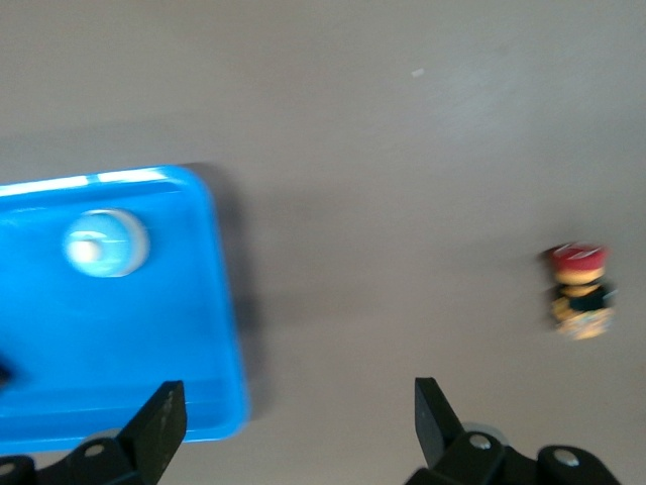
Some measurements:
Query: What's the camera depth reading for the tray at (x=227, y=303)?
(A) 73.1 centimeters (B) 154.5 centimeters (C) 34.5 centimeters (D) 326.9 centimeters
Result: C
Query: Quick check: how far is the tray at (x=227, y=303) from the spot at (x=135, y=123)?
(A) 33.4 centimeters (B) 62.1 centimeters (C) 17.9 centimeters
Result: C
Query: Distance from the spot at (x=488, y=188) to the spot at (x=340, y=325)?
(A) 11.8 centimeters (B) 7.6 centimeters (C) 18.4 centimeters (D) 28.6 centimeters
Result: C
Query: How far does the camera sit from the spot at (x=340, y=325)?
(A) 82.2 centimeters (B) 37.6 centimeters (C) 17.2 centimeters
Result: B
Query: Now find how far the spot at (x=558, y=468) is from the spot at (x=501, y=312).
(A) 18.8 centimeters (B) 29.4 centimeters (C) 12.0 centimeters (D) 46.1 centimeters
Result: B
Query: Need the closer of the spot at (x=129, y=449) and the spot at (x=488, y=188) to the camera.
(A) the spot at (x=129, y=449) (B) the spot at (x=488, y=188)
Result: A
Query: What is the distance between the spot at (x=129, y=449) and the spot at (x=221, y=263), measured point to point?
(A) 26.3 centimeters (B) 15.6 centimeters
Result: A
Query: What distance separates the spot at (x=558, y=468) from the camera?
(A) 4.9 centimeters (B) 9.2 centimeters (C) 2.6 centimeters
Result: B
